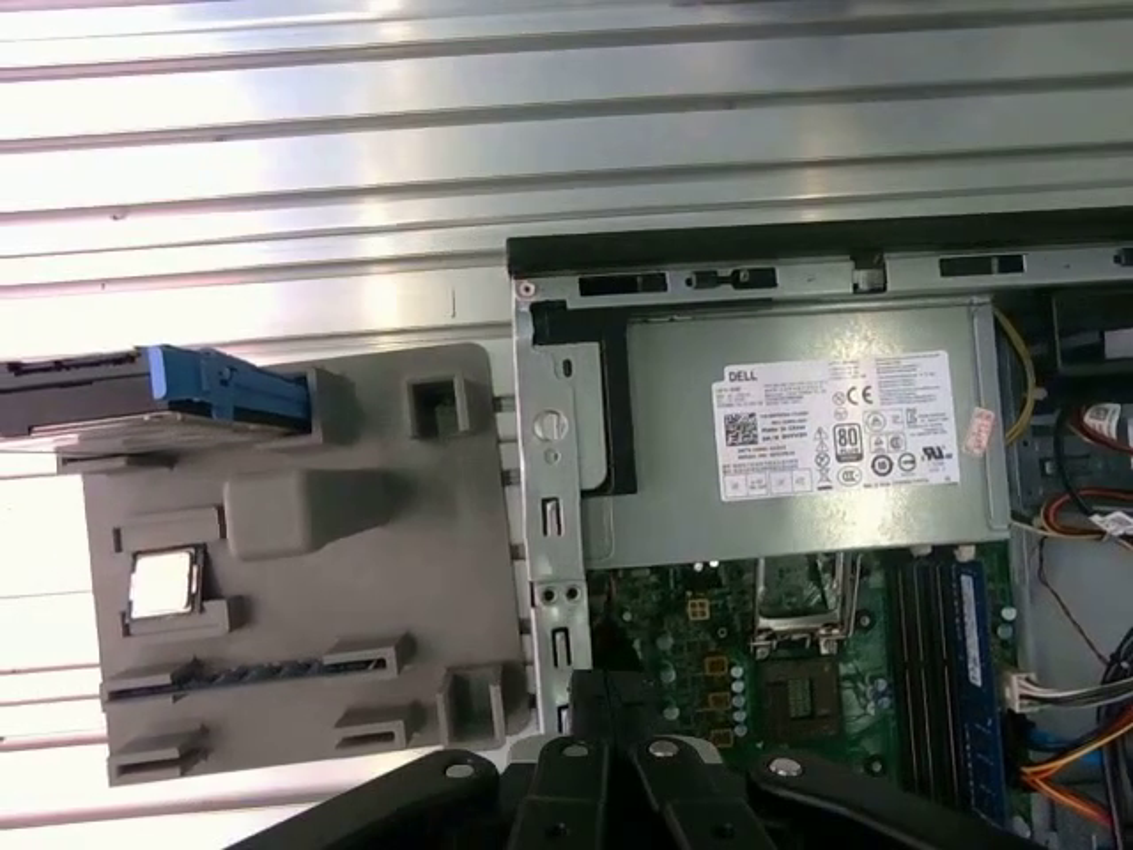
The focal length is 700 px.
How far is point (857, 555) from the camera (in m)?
0.345
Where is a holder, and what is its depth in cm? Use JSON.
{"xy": [319, 533], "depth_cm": 23.8}
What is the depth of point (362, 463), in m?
0.367
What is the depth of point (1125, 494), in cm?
31.4
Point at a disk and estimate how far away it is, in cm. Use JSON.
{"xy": [144, 394], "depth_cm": 21.9}
